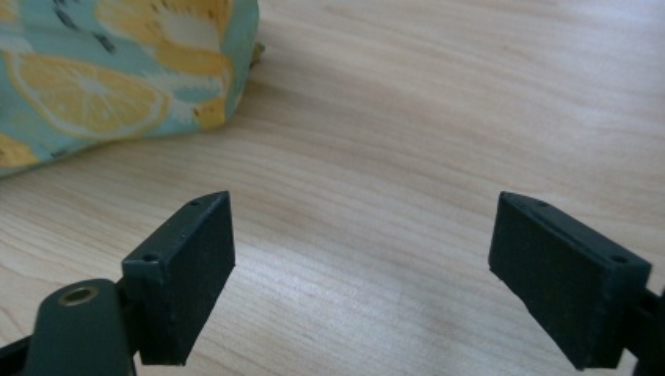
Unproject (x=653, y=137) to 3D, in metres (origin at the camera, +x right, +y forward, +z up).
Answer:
(0.155, 0.163, 0.024)

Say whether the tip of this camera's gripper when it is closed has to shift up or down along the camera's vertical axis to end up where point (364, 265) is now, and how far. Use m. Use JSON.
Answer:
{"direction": "down", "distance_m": 0.025}

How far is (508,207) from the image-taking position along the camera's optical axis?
89 mm

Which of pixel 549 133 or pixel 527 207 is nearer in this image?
pixel 527 207

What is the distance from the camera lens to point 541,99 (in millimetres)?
179

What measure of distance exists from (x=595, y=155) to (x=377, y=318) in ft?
0.42

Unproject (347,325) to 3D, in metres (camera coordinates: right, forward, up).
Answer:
(0.006, 0.126, -0.051)

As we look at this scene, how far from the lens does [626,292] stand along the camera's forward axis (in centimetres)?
6.3

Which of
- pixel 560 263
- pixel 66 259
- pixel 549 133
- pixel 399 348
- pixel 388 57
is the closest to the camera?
pixel 560 263

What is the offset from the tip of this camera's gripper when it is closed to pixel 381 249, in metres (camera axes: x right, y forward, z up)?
(0.012, 0.028, -0.019)

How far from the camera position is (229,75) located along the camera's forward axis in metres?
0.16

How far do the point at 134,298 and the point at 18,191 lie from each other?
0.15 m

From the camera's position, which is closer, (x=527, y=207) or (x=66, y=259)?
(x=527, y=207)

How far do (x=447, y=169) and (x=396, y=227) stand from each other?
0.129 feet

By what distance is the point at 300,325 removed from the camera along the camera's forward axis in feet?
0.42

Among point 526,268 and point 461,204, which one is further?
point 461,204

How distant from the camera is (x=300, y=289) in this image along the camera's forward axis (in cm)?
13.3

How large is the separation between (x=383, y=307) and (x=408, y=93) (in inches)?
4.50

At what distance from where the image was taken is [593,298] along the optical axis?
65 millimetres

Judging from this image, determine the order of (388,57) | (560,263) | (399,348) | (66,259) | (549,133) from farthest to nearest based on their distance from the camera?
1. (388,57)
2. (549,133)
3. (66,259)
4. (399,348)
5. (560,263)

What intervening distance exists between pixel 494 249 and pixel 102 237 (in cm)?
15.5

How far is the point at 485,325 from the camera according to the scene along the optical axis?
12.3cm

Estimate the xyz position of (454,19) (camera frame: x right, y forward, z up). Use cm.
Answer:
(7.8, 21.6, 10.7)

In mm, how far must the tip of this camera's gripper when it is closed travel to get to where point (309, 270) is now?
40

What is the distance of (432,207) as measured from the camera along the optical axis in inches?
5.87

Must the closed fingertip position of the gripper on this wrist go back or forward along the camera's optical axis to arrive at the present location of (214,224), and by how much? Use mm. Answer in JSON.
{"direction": "back", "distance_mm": 27}

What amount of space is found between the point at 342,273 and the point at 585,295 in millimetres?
84
